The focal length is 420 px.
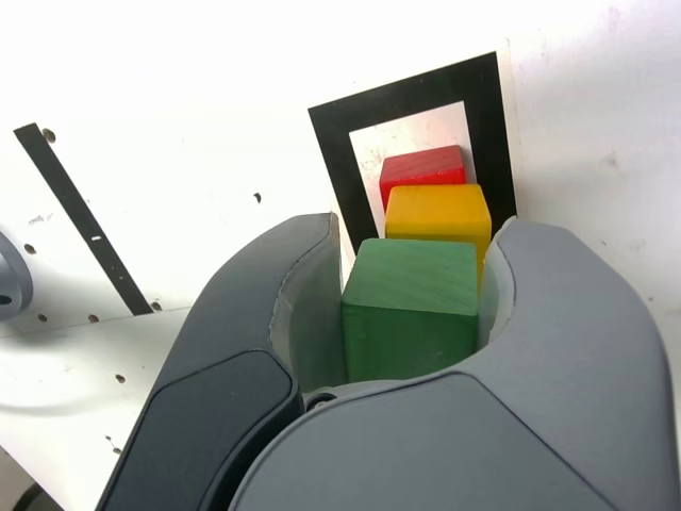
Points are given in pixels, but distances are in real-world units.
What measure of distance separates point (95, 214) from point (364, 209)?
7.38 inches

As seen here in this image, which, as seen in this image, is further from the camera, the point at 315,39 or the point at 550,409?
the point at 315,39

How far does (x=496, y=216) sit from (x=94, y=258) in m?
0.28

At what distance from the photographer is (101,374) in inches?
14.66

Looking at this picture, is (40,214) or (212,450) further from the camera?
(40,214)

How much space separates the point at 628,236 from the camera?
22.8cm

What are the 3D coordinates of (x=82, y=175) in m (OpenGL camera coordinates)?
(-0.168, 0.053, -0.272)

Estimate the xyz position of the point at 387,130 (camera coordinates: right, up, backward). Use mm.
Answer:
(27, 68, -224)

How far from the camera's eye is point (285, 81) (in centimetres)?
22.0

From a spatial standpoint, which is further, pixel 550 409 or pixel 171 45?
pixel 171 45

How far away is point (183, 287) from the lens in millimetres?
304

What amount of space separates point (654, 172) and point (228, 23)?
0.759ft

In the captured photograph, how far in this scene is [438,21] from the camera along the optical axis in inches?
7.67

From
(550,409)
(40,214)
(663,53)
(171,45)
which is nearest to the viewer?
(550,409)

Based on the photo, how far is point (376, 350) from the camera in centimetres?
12.5

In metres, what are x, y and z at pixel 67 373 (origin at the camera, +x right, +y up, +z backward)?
(-0.249, -0.108, -0.380)

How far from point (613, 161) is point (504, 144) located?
5.5 centimetres

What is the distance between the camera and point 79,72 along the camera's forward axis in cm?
23.8

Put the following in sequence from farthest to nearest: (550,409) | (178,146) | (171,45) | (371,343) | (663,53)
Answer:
1. (178,146)
2. (171,45)
3. (663,53)
4. (371,343)
5. (550,409)

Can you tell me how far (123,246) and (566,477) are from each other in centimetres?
30.6

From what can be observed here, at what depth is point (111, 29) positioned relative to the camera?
8.77 inches

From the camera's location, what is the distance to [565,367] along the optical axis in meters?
0.06

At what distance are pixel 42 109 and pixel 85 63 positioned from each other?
4.7 centimetres
